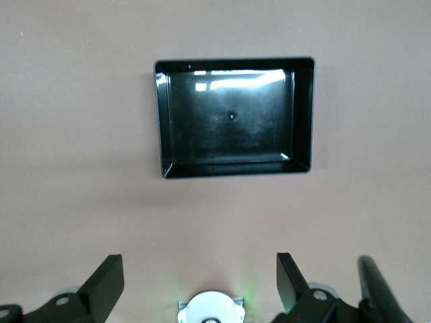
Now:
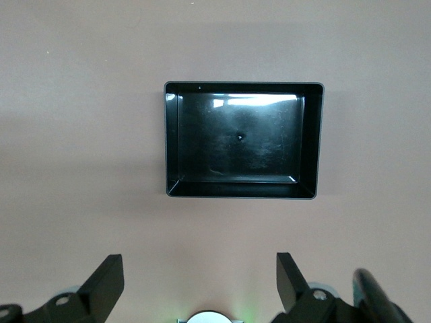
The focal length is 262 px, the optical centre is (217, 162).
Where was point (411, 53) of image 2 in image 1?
[396, 25]
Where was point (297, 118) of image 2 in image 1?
[288, 94]
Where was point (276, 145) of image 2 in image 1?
[268, 123]
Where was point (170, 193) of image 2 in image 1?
[166, 176]
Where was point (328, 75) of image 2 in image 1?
[317, 49]
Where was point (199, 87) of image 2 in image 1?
[189, 66]
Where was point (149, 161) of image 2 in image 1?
[141, 146]
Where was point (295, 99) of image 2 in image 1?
[285, 75]
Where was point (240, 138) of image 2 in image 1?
[232, 117]
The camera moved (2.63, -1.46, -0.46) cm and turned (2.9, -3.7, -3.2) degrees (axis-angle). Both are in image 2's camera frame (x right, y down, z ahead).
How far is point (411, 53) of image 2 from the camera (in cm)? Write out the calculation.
In image 1: (396, 25)
Lens distortion: small
Without the rotation = (396, 25) rotated by (-2.9, 3.7, 3.2) degrees = (424, 46)
Parallax in x = 424 - 411 = 13 px
Pixels from centre = 424 - 217 = 207 px
Depth = (focal length * move right - pixels from centre * move ahead) / parallax = (262 * 2.63 - 207 * (-0.46)) / 13 = (689.06 - (-95.22)) / 13 = 784.28 / 13 = 60.3 cm
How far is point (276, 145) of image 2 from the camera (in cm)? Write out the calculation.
In image 1: (268, 123)
Lens distortion: small
Without the rotation = (268, 123) rotated by (-2.9, 3.7, 3.2) degrees = (287, 139)
Parallax in x = 287 - 276 = 11 px
Pixels from centre = 287 - 217 = 70 px
Depth = (focal length * move right - pixels from centre * move ahead) / parallax = (262 * 2.63 - 70 * (-0.46)) / 11 = (689.06 - (-32.2)) / 11 = 721.26 / 11 = 65.6 cm
